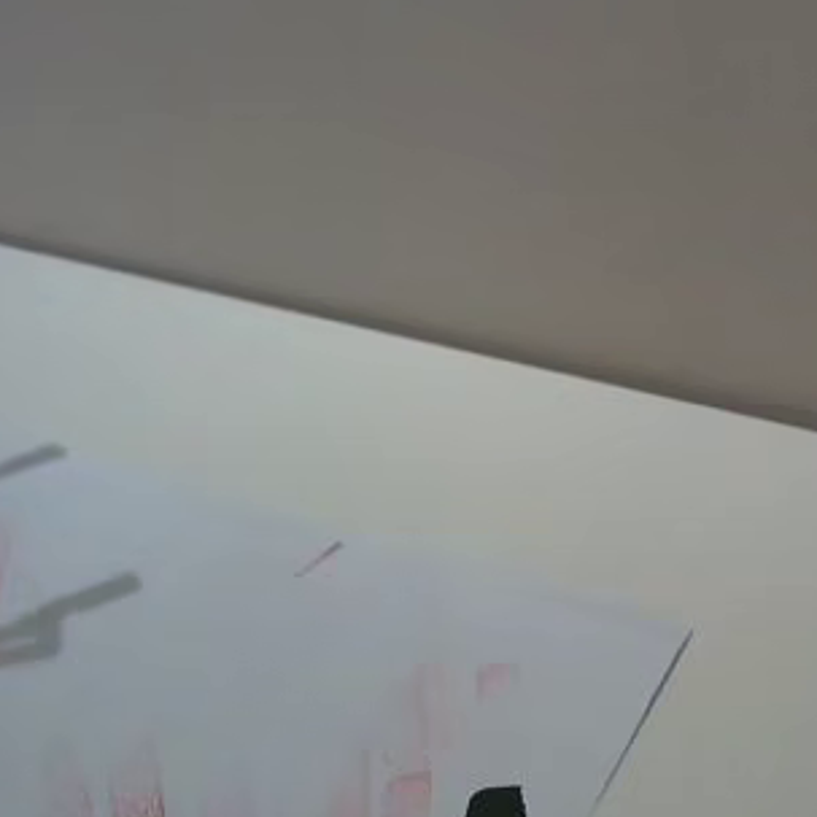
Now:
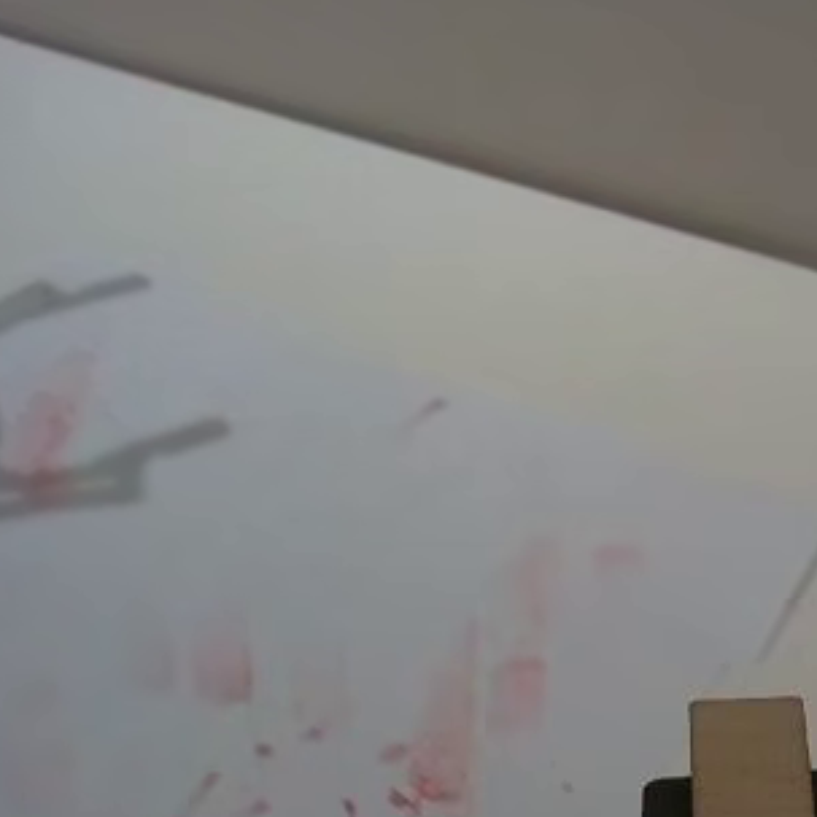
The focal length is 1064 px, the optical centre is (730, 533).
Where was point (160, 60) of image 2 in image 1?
[73, 246]
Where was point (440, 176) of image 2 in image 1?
[333, 340]
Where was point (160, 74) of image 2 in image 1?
[73, 257]
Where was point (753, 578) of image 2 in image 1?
[614, 684]
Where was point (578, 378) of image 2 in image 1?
[458, 517]
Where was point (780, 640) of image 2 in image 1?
[638, 737]
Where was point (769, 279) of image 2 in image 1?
[629, 415]
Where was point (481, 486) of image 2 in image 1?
[371, 620]
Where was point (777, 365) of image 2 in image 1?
[636, 493]
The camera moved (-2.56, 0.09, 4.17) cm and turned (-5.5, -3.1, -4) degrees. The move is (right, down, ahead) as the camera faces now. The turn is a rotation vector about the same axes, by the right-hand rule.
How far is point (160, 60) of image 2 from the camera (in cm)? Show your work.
In image 1: (73, 246)
Lens distortion: too large to triangulate
Depth ≈ 45.7 cm
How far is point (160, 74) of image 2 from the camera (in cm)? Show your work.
In image 1: (73, 257)
Lens distortion: too large to triangulate
Depth ≈ 46.1 cm
